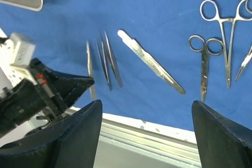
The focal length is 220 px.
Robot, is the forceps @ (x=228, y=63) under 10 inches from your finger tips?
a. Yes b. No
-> a
